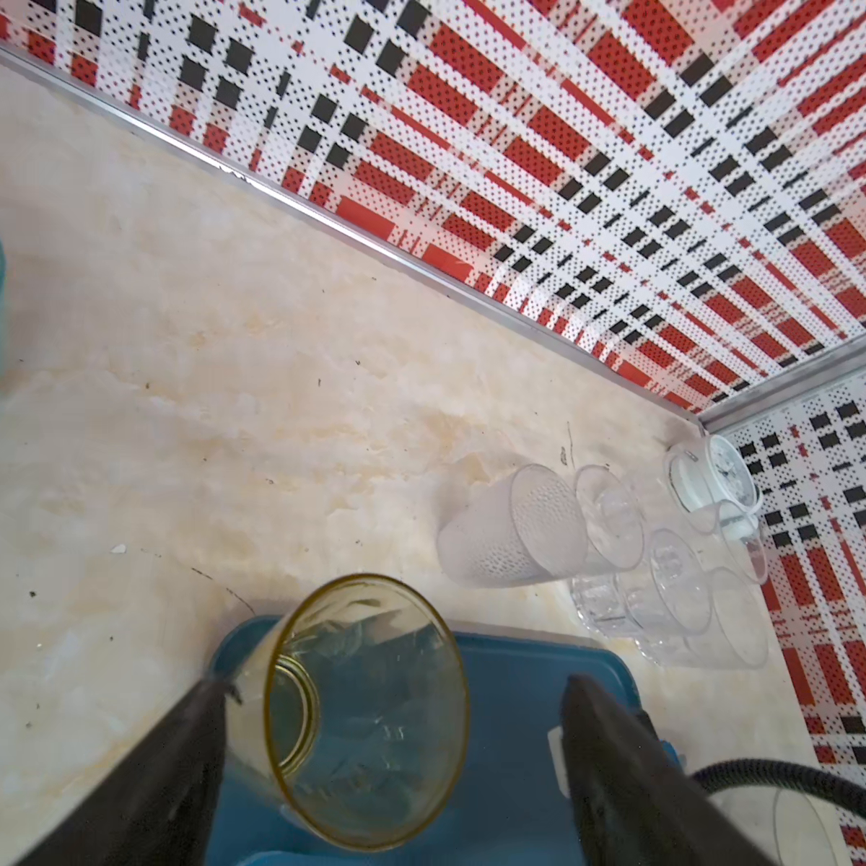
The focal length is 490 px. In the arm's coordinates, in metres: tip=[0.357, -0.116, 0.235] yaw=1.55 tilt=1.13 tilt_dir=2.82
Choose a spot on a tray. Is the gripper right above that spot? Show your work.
Tray: at (503, 822)
Where the gripper would land: (252, 725)
Error right in the picture ≈ 0.231 m
Error up in the picture ≈ -0.041 m
Picture right, in the arm's axes = (cos(yaw), sin(yaw)) = (cos(1.55), sin(1.55)) = (0.021, 1.000)
Picture up, in the arm's axes = (-sin(yaw), cos(yaw)) = (-1.000, 0.021)
Move = error right × picture right + error up × picture up = 0.231 × (0.021, 1.000) + (-0.041) × (-1.000, 0.021) = (0.046, 0.230) m
Goal = tip + move = (0.357, -0.116) + (0.046, 0.230) = (0.403, 0.114) m
Length of the move = √(0.046² + 0.230²) = 0.235 m
Lined up (within 0.02 m)? 0.235 ≥ 0.02, so no
